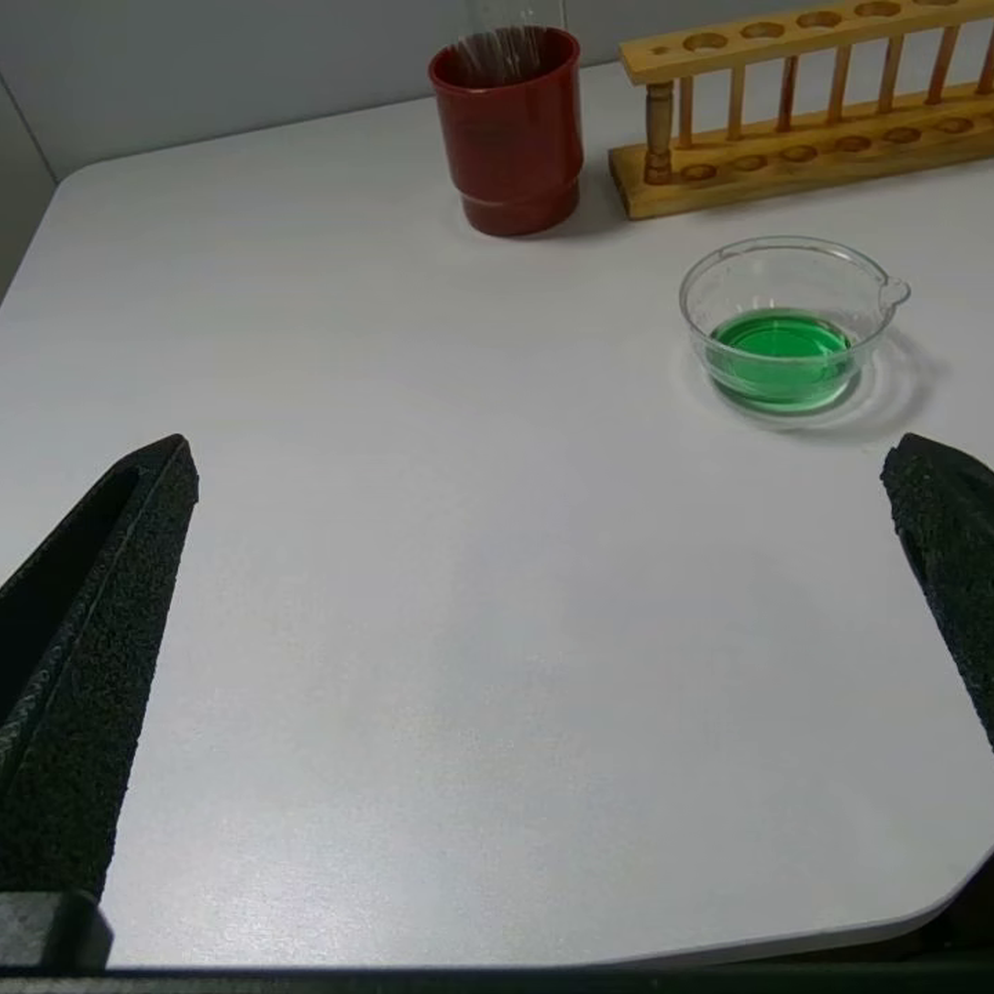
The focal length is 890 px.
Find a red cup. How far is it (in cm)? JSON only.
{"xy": [514, 149], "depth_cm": 47.5}
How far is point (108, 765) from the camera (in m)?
0.093
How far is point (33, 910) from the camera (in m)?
0.062
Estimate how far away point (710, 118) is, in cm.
56.5
